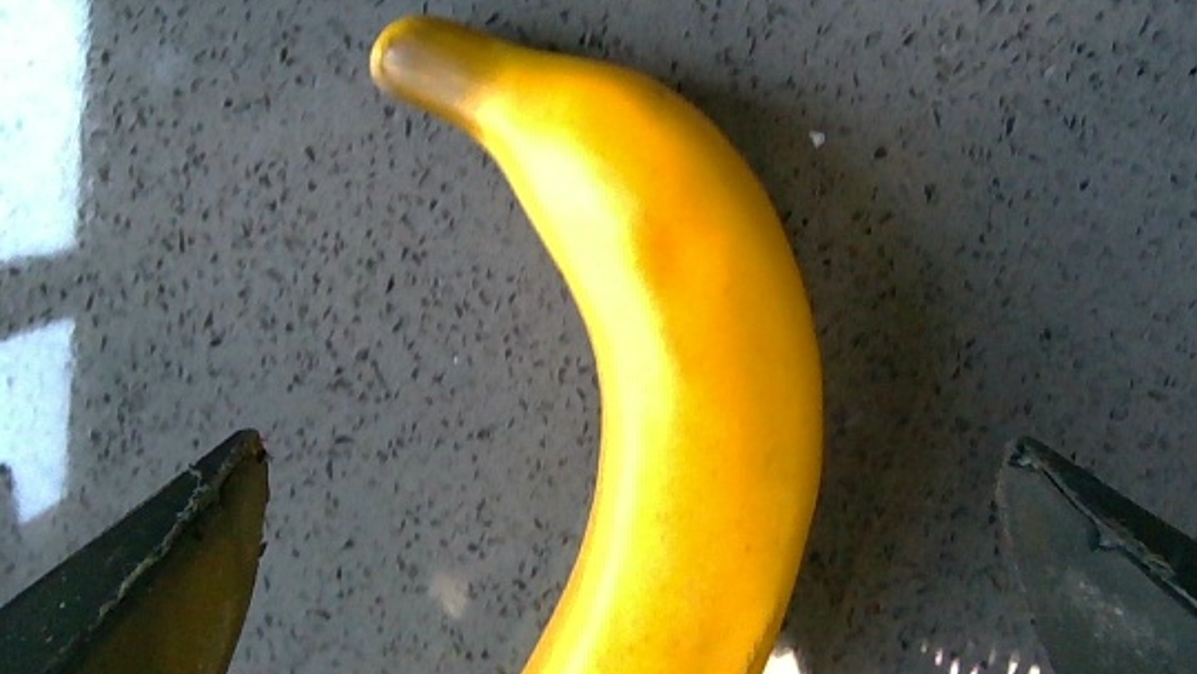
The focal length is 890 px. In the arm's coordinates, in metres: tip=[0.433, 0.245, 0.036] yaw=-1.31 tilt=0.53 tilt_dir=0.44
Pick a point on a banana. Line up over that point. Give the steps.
Banana: pixel (657, 225)
Spot straight below the gripper: (636, 397)
Offset right in the image ≈ 0.004 m
Offset up in the image ≈ 0.029 m
Image right, in the arm's axes = (cos(yaw), sin(yaw)) = (cos(-1.31), sin(-1.31)) = (0.258, -0.966)
Image up, in the arm's axes = (-sin(yaw), cos(yaw)) = (0.966, 0.258)
Move = offset right · image right + offset up · image up = 0.004 · (0.258, -0.966) + 0.029 · (0.966, 0.258) = (0.029, 0.004) m
Goal = tip + move = (0.433, 0.245) + (0.029, 0.004) = (0.462, 0.249) m
Length of the move = √(0.029² + 0.004²) = 0.029 m
Lined up to begin with (within 0.02 m)? 0.029 ≥ 0.02, so no
